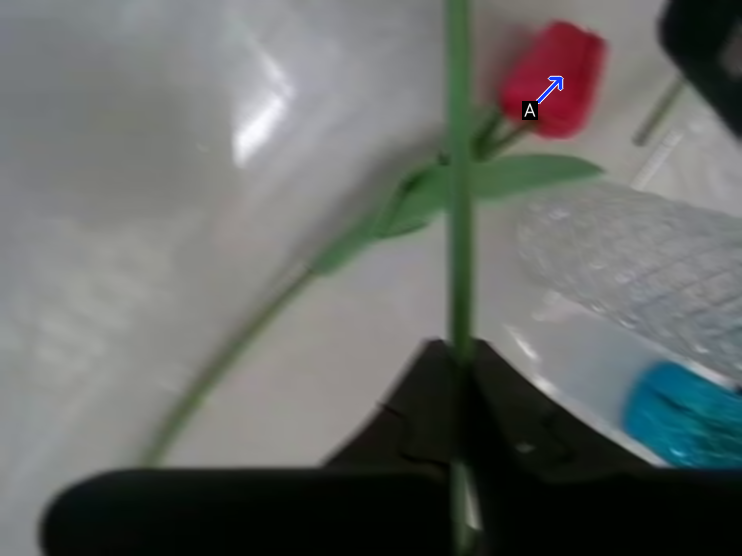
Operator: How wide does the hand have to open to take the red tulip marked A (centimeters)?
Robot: 3.1 cm
